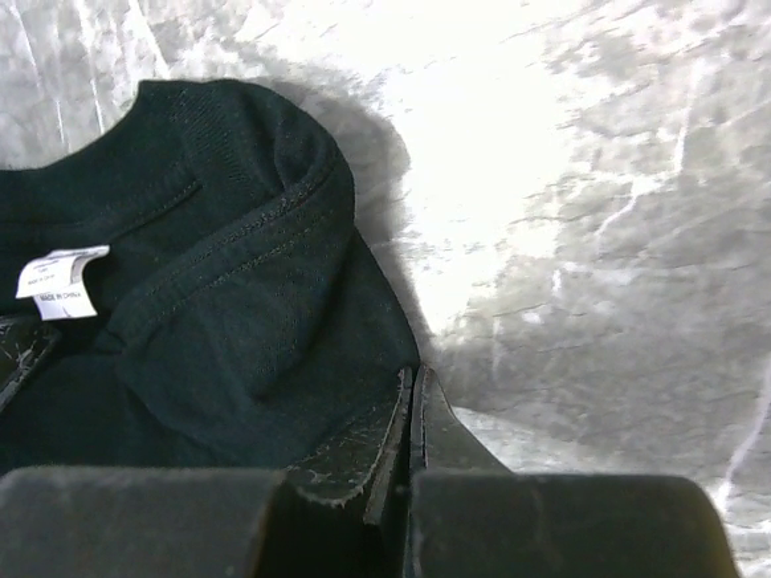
sideways offset the white label vs gripper
(A) 12.3 cm to the right
(B) 12.3 cm to the left
B
The distance from the gripper fingertips to the black cloth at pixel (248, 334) is what?
(A) 10.5 cm
(B) 2.3 cm
(C) 4.9 cm
C
How far in front of the end effector tip, along its axis, is the white label?
(A) 3.7 cm
(B) 2.4 cm
A
